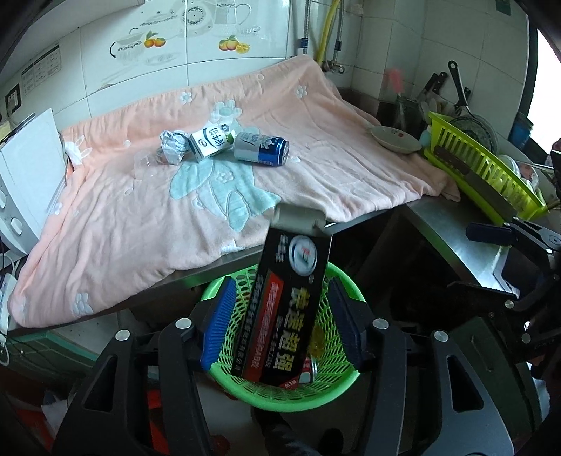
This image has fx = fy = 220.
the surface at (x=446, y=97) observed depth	21.8 inches.
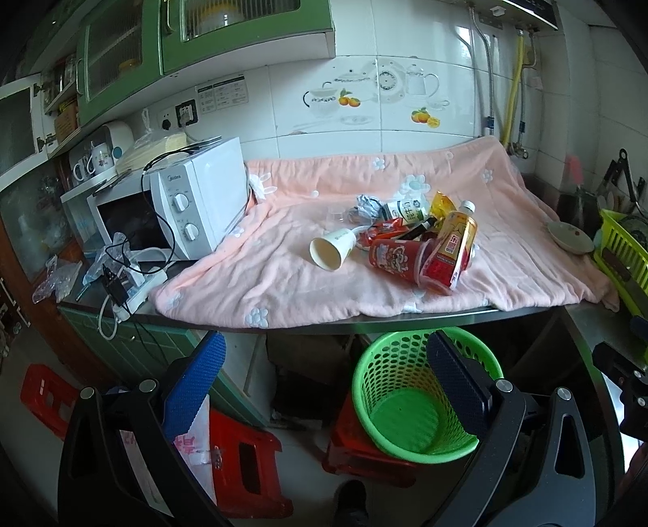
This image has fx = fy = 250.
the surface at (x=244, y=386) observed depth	26.3 inches.
